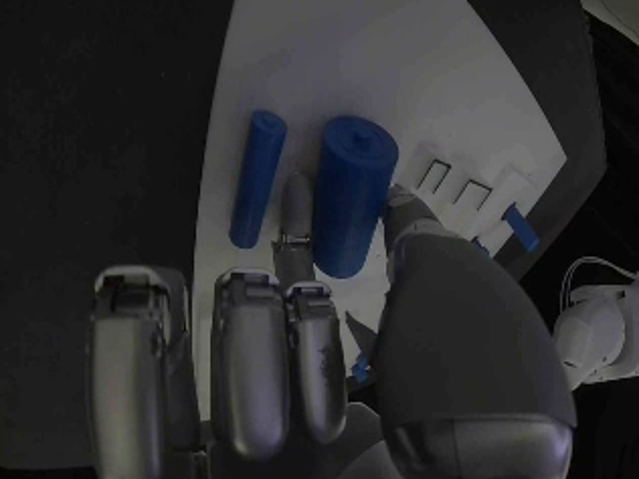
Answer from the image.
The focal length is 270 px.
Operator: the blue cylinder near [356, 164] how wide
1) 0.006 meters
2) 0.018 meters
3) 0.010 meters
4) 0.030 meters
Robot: 4)
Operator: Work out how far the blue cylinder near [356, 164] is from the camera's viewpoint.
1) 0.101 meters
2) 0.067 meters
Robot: 1)
